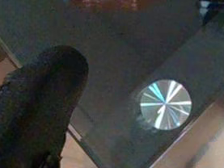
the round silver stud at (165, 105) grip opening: 3.0 centimetres
